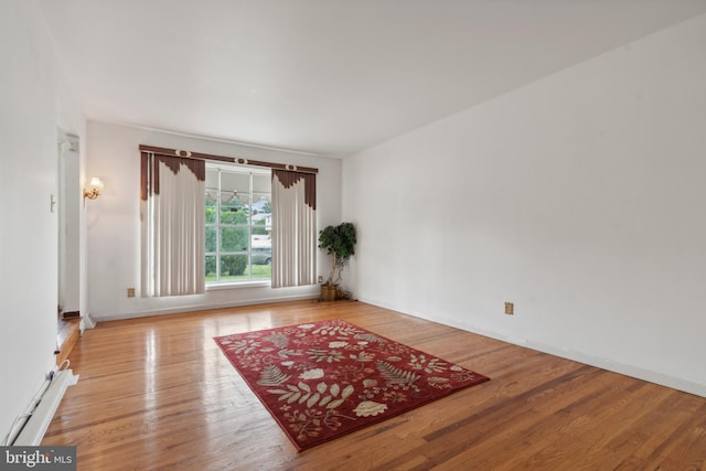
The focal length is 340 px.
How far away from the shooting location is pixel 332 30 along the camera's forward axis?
97.0 inches

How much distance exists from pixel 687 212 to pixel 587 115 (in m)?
1.09

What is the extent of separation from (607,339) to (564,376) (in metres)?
0.53

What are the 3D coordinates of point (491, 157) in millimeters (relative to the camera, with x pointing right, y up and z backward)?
(1535, 869, -3756)

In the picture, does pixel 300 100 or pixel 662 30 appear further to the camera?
pixel 300 100

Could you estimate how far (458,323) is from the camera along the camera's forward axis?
4.10m

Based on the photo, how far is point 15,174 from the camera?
1.74m

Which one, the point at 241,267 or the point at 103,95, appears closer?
the point at 103,95

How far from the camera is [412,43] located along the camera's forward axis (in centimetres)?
264

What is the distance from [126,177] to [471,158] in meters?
4.50

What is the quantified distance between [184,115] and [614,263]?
4.72 meters

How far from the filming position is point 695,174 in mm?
2379

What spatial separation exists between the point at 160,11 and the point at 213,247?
146 inches

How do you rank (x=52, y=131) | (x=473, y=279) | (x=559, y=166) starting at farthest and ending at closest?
(x=473, y=279) → (x=559, y=166) → (x=52, y=131)

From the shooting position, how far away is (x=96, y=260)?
4.40m

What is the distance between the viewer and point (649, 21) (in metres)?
2.42

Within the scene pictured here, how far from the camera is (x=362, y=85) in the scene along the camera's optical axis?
3.35 metres

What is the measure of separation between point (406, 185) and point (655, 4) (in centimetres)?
306

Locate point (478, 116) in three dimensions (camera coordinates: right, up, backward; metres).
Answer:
(1.44, 1.37, -3.89)

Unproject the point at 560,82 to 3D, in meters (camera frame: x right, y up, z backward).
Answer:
(1.92, 1.42, -3.13)

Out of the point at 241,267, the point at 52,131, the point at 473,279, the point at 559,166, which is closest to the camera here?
the point at 52,131

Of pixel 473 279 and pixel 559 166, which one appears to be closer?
pixel 559 166

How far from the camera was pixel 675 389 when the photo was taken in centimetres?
244
